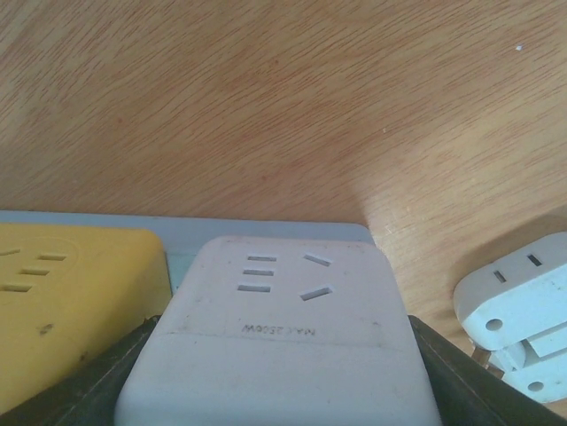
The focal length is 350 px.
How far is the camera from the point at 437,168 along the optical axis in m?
0.120

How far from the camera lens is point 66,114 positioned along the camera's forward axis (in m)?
0.121

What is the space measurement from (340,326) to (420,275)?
79 mm

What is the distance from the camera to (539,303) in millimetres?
122

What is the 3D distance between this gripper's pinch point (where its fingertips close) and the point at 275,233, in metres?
0.041

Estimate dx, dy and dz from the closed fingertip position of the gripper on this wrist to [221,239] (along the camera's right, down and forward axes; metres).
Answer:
(-0.019, -0.025, 0.011)

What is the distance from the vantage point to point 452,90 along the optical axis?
0.358 feet

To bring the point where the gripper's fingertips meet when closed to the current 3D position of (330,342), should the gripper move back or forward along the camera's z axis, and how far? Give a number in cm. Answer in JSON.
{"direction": "back", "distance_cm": 2.5}

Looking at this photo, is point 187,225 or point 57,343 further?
point 187,225

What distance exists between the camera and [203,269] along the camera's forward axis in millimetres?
93

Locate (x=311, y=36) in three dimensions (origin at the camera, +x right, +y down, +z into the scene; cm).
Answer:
(0.9, -5.3, 10.6)

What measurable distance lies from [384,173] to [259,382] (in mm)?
85

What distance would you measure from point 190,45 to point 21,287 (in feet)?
0.270

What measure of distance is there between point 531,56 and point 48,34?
0.150 metres

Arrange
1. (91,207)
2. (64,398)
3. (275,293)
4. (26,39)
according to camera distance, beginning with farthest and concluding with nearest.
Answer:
(91,207), (26,39), (275,293), (64,398)

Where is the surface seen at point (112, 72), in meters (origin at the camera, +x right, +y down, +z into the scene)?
(-0.056, -0.046, 0.114)

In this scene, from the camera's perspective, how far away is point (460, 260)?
13.5cm

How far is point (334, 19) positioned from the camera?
10.3 cm

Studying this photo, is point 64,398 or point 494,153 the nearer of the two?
point 64,398

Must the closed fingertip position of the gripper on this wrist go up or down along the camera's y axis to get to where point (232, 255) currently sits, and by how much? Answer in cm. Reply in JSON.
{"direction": "up", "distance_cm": 2.1}

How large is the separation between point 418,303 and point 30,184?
0.163 meters

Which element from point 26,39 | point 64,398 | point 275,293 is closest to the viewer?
point 64,398

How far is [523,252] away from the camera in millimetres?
129

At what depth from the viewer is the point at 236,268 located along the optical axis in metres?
0.092

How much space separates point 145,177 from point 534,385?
0.176 m

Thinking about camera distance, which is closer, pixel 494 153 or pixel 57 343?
pixel 57 343

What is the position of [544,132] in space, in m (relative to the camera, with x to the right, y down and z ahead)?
(0.086, -0.025, 0.112)
